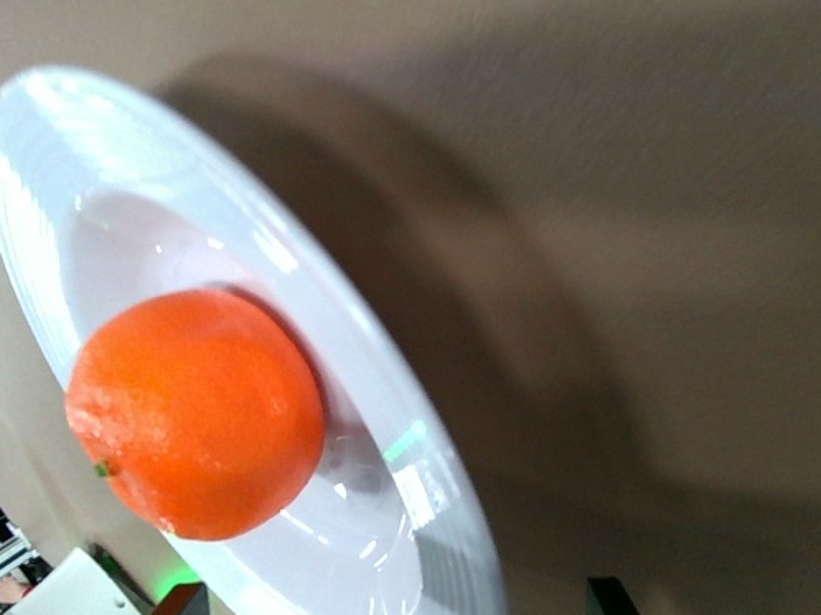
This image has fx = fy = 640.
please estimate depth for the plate 17.0 cm
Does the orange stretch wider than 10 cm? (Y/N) N
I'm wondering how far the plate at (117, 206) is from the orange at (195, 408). 6.2 cm
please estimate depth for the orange 15.1 cm
